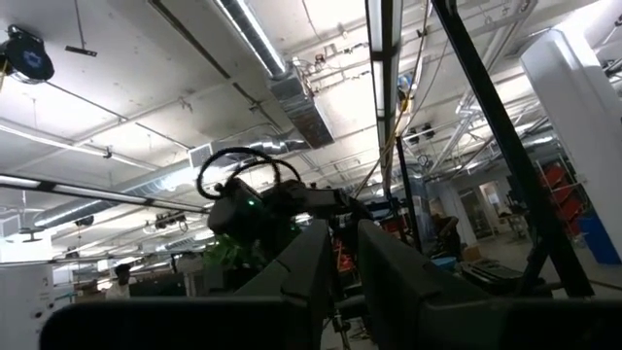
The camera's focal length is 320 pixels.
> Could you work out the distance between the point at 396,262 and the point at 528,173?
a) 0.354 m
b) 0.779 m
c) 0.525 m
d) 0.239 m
b
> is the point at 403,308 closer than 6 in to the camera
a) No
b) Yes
b
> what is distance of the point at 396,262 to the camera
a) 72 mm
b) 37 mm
a
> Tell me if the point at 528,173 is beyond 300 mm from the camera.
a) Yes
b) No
a
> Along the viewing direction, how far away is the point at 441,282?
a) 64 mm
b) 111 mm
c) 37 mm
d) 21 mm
a
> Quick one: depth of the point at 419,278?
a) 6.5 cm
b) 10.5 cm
a
